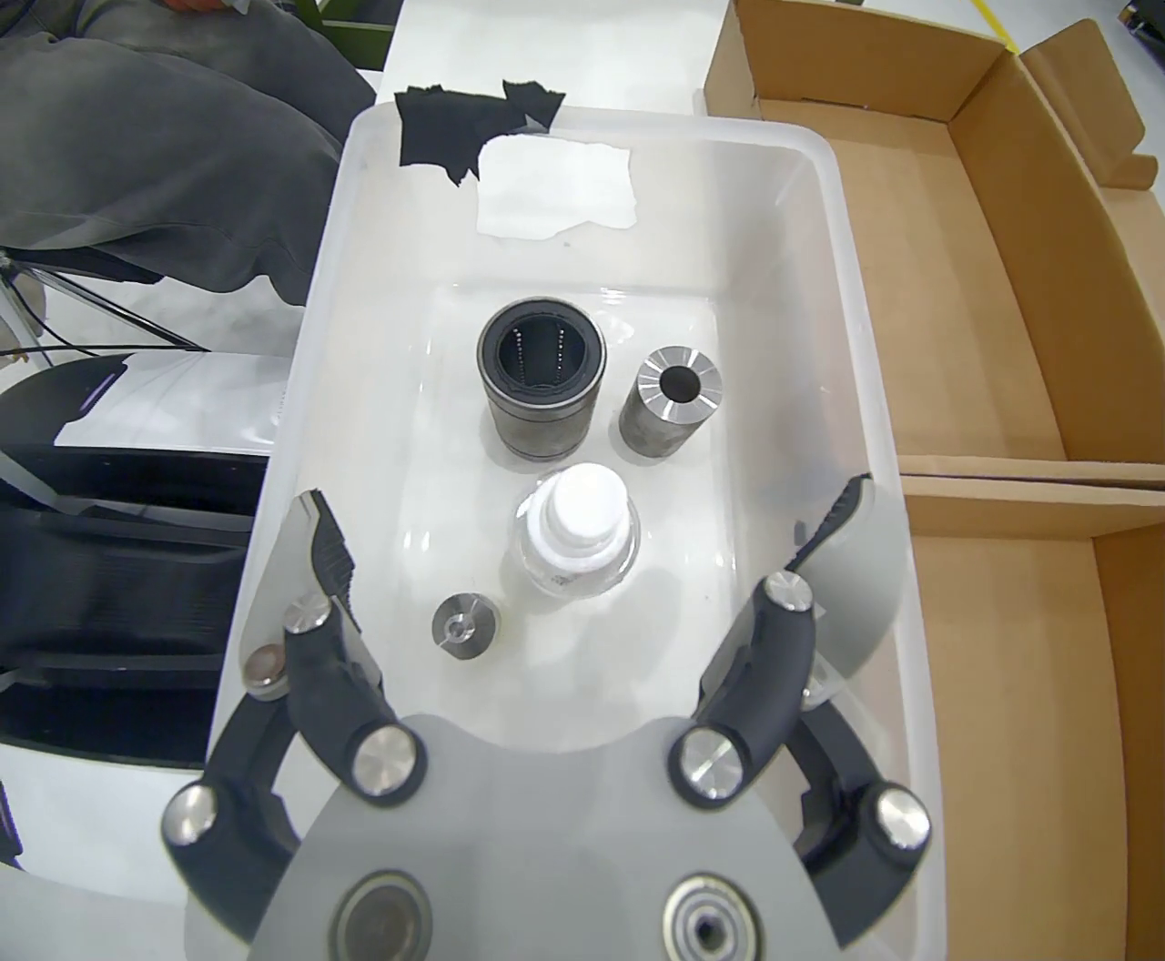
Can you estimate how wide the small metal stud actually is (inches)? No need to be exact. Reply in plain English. It's about 1 in across.
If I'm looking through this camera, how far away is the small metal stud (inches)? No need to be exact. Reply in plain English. The small metal stud sits about 6 in away.
